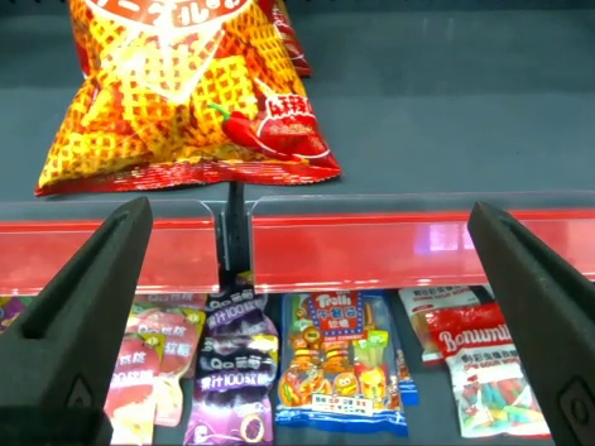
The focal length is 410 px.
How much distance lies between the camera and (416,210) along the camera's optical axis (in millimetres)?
209

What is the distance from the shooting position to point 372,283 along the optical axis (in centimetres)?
21.5

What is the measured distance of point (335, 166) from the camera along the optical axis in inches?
8.71

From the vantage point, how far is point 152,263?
20.7cm

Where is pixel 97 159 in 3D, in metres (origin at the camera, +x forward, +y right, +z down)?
(0.193, -0.093, -0.029)

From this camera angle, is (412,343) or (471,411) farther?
(412,343)

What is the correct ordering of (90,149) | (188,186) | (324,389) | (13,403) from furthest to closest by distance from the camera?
(324,389)
(188,186)
(90,149)
(13,403)

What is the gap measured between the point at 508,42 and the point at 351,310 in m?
0.359

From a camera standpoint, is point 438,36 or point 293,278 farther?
point 438,36

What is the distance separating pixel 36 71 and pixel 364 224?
0.918 feet

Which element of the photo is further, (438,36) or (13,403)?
(438,36)

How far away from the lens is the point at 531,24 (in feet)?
1.291

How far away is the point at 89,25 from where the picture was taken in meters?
0.187

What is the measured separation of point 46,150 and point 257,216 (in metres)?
0.137

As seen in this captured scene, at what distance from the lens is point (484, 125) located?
266mm

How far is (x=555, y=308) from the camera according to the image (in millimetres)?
89

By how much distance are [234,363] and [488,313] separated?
34.9 centimetres

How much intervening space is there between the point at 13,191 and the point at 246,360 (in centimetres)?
38.7

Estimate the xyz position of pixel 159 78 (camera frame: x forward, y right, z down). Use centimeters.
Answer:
(18.3, -6.0, -6.3)

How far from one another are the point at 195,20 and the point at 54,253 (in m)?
0.130

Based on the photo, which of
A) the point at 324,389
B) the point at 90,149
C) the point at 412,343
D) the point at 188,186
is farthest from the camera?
the point at 412,343

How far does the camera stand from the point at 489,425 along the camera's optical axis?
0.498 m

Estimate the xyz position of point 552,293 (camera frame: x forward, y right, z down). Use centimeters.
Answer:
(9.2, 5.5, 1.5)
